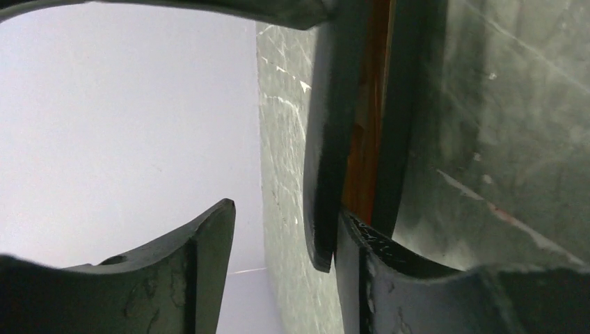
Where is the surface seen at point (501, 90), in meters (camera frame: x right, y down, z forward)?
(0.069, -0.026, 0.099)

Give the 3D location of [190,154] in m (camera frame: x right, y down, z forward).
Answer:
(-0.210, -0.028, 0.605)

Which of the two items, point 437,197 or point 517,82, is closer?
point 517,82

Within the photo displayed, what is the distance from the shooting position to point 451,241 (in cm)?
12.9

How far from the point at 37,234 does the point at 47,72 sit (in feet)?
1.076

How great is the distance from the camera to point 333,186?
5.03 inches

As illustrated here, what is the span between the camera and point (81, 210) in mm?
594

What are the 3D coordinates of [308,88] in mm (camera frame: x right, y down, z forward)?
(14, -78, 291)

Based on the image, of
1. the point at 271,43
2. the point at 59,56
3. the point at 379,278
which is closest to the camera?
the point at 379,278

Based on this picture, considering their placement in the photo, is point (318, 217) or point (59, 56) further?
point (59, 56)

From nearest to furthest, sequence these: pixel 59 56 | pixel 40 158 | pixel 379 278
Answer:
pixel 379 278 < pixel 59 56 < pixel 40 158

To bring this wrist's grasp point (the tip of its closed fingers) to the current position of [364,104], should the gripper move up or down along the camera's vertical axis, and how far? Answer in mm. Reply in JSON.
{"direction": "up", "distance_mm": 45}

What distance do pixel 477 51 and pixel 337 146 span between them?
0.199 ft

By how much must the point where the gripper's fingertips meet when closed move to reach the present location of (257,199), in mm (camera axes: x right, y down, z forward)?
(-80, 53, 548)

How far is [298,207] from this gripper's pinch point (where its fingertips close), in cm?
22.9

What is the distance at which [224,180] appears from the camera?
652 millimetres

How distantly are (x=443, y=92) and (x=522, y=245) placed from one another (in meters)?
0.064

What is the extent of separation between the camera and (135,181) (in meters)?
0.598

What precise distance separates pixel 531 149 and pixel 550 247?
0.098 ft

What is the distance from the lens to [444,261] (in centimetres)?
13.5

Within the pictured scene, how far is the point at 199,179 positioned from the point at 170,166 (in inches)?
2.51

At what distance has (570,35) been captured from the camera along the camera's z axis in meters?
0.079

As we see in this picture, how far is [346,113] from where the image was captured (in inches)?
4.67

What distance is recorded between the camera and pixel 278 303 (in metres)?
0.624

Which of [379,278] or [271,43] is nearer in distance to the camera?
[379,278]

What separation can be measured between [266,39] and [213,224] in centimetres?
40.3

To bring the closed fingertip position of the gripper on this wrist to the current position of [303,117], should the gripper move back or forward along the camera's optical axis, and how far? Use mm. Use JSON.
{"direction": "forward", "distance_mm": 168}
